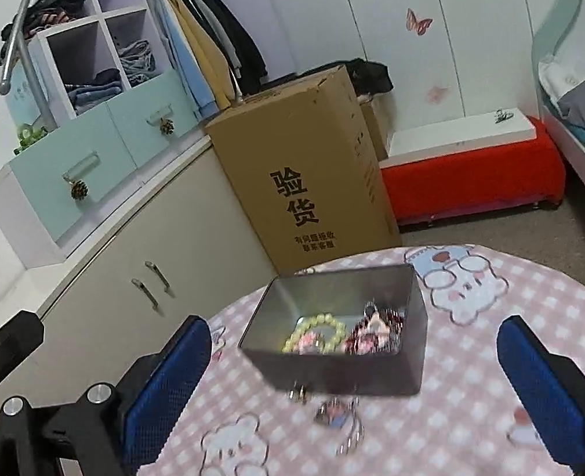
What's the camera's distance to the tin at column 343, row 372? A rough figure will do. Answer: about 264 mm
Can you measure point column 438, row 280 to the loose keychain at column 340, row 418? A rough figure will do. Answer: about 172 mm
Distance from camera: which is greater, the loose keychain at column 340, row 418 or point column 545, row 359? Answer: the loose keychain at column 340, row 418
